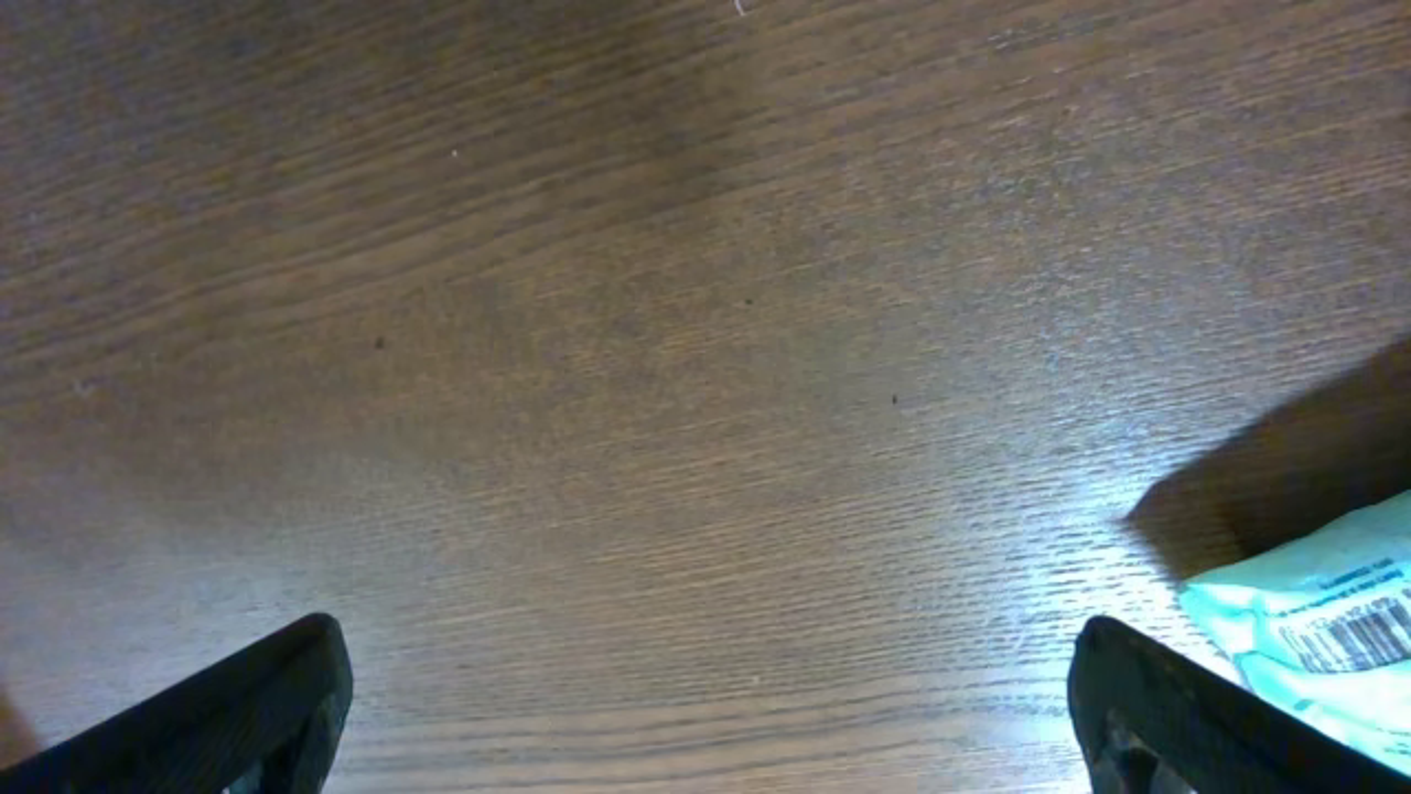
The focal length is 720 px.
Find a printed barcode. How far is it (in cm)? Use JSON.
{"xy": [1359, 640], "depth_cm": 15.2}
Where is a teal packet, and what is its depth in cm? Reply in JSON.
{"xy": [1301, 609], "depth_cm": 15.7}
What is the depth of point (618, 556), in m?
0.209
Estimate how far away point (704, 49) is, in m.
0.167
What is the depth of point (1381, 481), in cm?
17.3
